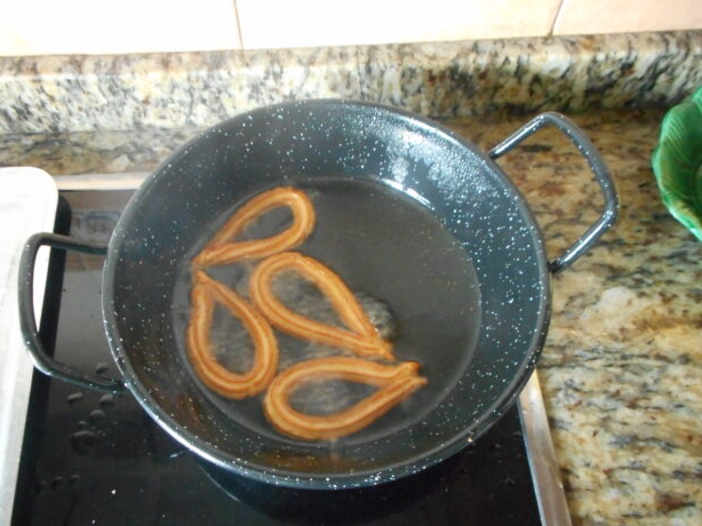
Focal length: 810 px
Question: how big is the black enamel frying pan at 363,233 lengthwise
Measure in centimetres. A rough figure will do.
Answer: About 42 cm.

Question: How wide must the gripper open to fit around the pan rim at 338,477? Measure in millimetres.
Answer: Around 241 mm across.

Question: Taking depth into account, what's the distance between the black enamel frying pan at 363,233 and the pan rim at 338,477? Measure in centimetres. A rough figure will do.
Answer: They're about 23 cm apart.

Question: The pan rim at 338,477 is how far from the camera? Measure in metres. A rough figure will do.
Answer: 0.43 m from the camera.

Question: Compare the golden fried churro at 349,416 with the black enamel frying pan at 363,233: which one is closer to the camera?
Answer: The golden fried churro is closer to the camera.

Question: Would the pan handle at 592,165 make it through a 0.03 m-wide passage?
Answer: no

